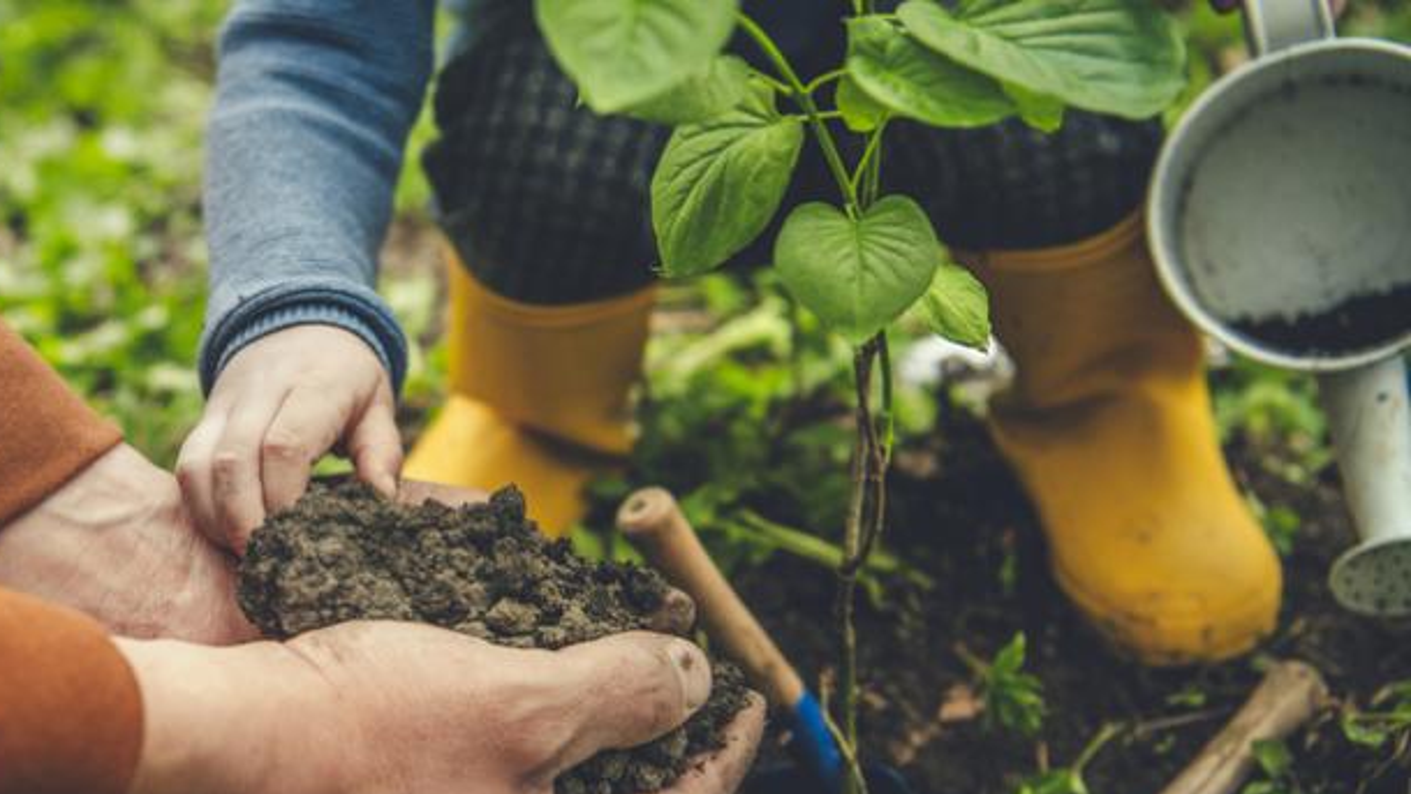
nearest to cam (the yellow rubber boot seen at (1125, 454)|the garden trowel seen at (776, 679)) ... the garden trowel
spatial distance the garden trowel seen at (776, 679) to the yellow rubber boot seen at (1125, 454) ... 257 millimeters
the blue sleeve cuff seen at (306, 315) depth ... 742 millimeters
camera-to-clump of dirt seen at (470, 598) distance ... 671 millimeters
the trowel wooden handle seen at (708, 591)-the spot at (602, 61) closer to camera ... the spot at (602, 61)
